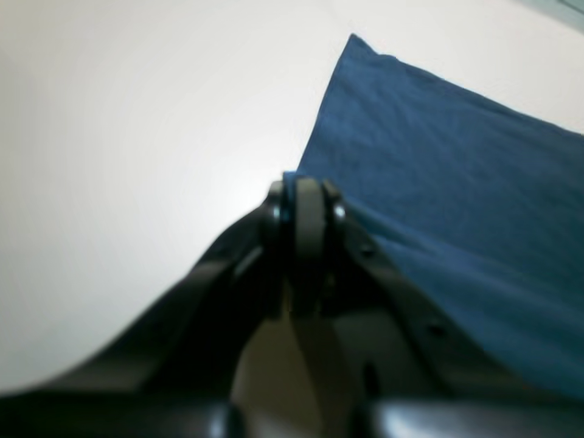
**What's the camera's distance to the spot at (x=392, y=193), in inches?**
approx. 9.6in

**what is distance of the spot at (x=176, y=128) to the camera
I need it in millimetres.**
approx. 253mm

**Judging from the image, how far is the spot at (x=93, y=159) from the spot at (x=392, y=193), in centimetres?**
approx. 21.4cm

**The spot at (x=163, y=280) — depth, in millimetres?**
approx. 196mm

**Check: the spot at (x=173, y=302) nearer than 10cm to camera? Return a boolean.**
true

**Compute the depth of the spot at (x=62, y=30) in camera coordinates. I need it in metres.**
approx. 0.290m

